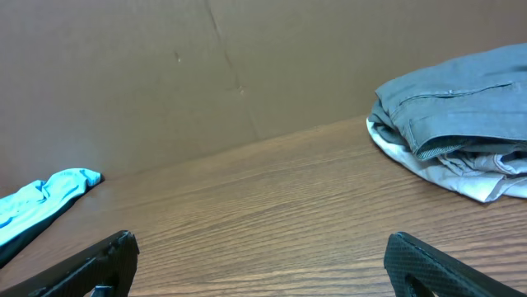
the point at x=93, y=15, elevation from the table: 36 centimeters
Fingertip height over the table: 19 centimeters
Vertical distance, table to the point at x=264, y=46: 20 centimeters
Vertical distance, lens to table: 26 centimeters
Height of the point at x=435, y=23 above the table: 15 centimeters
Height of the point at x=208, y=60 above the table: 21 centimeters
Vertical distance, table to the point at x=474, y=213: 0 centimeters
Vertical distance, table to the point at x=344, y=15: 21 centimeters
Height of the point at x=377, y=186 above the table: 0 centimeters
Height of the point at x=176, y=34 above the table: 28 centimeters
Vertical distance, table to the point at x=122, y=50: 29 centimeters
